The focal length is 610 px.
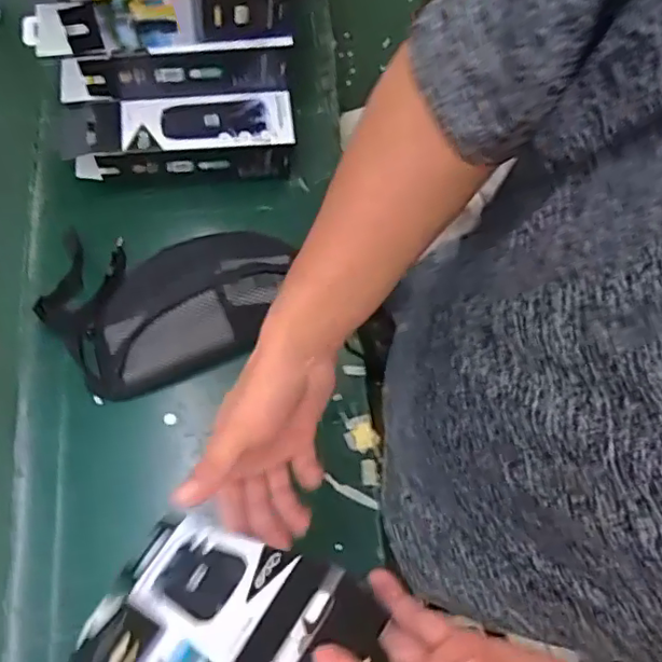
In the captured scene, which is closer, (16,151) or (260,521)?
(260,521)

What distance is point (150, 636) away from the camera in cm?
39.1

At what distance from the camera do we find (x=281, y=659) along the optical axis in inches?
11.33

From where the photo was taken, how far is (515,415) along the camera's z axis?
36.4 centimetres

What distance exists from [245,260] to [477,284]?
344 millimetres

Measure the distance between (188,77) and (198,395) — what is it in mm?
368

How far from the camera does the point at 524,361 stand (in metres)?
0.363

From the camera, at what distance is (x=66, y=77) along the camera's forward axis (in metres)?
0.697

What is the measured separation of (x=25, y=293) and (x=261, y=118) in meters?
0.352

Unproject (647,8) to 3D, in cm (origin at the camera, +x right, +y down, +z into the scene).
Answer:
(12.9, -13.2, 28.2)

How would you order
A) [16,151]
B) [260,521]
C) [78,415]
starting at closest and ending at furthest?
[260,521]
[78,415]
[16,151]

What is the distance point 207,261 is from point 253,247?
6.2cm

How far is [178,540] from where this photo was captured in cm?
47.6

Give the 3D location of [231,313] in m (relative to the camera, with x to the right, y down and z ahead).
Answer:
(-0.115, -0.018, 0.686)

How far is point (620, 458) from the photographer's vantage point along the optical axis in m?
0.299

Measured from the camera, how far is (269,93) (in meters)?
0.755

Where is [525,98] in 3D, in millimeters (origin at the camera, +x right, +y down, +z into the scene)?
(98, -119, 342)

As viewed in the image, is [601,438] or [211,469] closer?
[601,438]

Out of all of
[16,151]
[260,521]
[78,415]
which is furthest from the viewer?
[16,151]

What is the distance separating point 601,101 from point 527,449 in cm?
18.2

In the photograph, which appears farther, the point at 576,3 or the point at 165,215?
the point at 165,215

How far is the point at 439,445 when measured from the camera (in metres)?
0.455

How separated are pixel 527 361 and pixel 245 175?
0.536m
